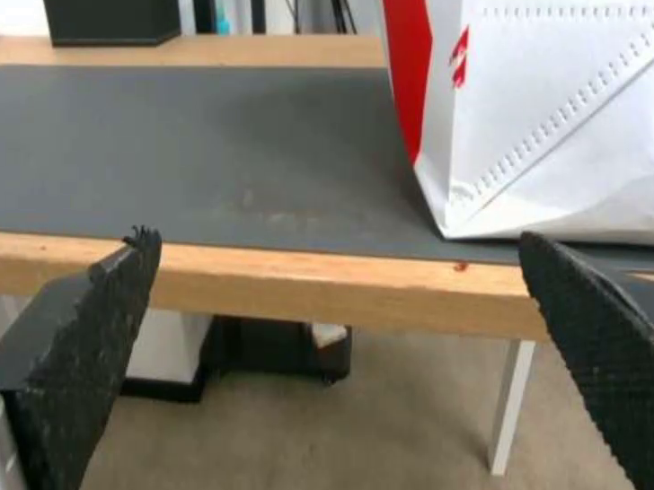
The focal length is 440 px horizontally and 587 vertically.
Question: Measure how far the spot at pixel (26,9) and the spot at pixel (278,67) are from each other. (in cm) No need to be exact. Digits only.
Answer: 62

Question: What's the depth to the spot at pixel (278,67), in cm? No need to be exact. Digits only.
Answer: 63

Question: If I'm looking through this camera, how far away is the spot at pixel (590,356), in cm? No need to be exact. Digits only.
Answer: 10

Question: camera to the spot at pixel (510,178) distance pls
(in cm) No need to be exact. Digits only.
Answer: 26

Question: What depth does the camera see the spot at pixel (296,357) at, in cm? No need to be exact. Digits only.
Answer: 135

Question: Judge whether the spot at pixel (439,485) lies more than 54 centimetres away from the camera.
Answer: Yes

